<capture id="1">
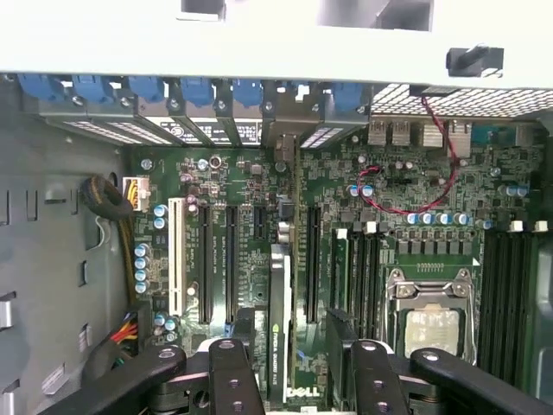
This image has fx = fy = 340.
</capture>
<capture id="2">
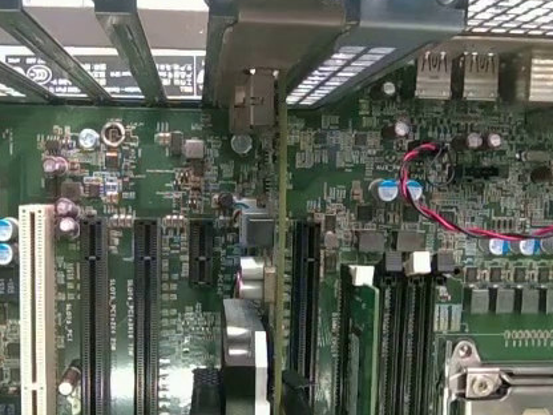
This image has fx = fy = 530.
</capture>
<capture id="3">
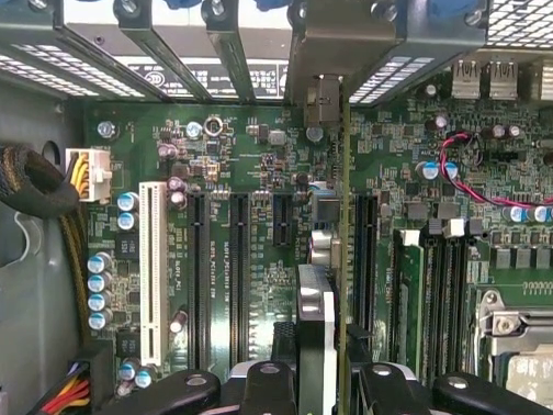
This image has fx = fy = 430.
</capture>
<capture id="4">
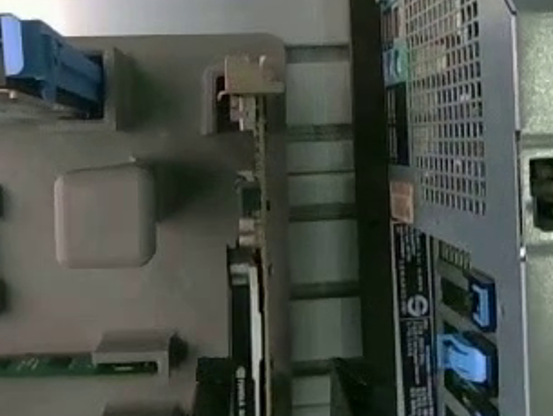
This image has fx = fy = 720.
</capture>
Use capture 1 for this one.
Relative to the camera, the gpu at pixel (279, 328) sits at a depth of 8 inches.
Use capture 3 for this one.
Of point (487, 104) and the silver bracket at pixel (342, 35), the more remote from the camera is point (487, 104).
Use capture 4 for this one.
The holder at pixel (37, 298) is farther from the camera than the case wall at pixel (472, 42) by 5 inches.
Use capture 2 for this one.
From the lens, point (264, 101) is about 5 inches away.
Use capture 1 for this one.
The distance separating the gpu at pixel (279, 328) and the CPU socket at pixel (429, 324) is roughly 6 inches.
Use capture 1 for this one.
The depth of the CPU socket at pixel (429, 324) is 10 inches.
